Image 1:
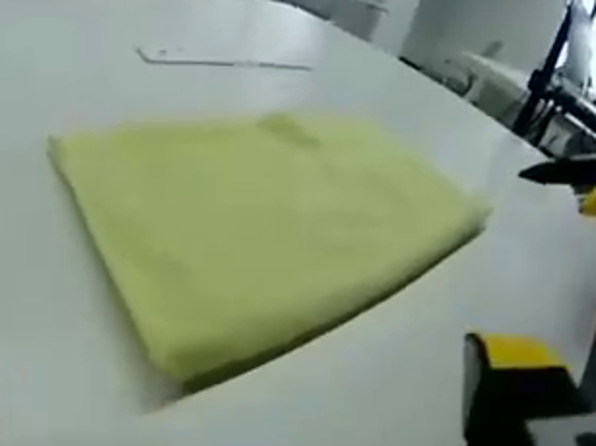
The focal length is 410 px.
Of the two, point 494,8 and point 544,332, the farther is point 494,8.
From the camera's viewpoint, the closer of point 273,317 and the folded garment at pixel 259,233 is point 273,317.
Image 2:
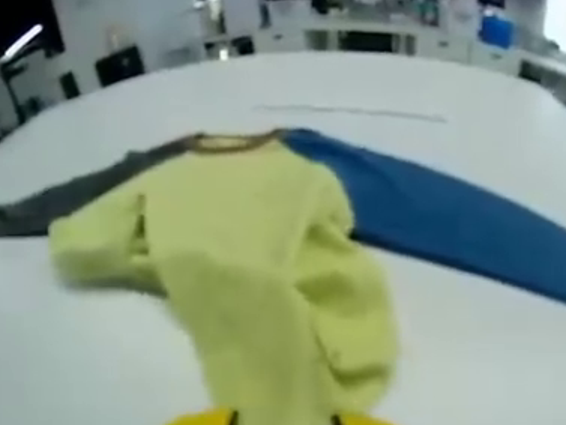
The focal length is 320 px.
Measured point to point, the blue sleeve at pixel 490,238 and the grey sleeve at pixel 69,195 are 50 cm apart.
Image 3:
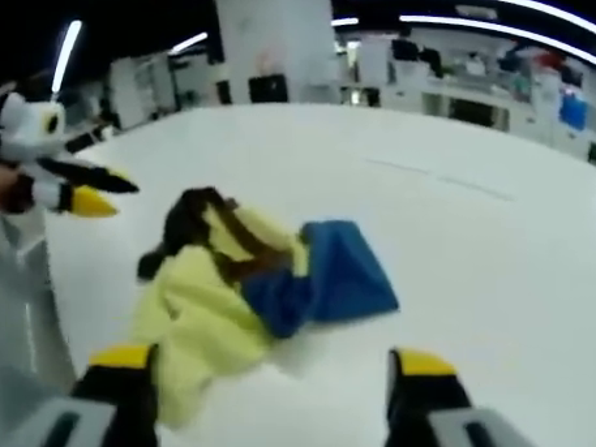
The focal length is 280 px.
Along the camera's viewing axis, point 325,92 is 290 cm out.
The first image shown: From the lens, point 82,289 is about 19 cm away.
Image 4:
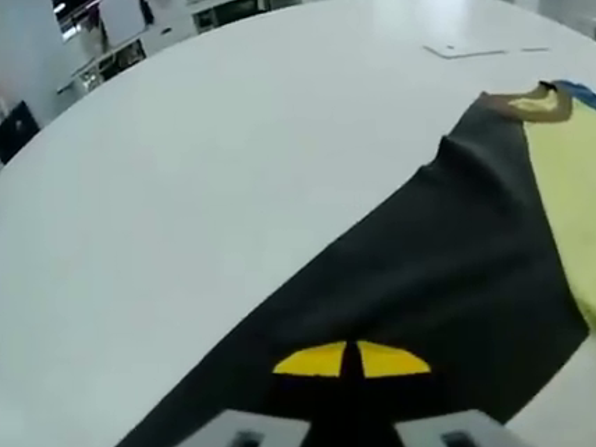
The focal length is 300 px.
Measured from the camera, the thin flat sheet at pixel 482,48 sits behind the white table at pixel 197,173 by 8 cm.
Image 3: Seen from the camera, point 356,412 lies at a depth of 15 cm.
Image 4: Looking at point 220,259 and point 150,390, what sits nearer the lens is point 150,390.
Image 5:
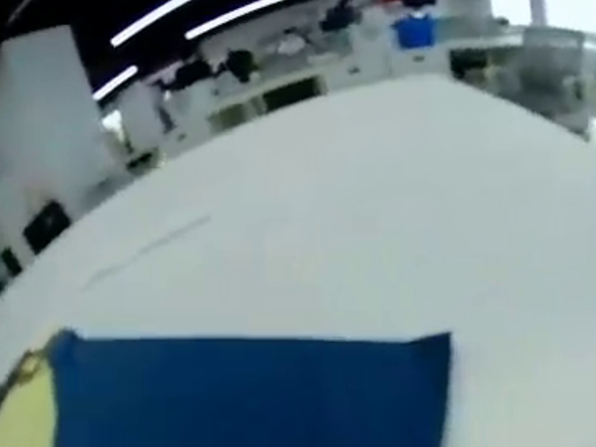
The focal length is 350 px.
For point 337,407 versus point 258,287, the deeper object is point 258,287.
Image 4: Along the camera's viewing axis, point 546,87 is 22 cm out.
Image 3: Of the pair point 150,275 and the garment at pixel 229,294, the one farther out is point 150,275.
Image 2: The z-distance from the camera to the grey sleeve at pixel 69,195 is 38 cm.
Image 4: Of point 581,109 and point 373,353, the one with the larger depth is point 581,109.
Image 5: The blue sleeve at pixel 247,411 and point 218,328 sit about 9 cm from each other.
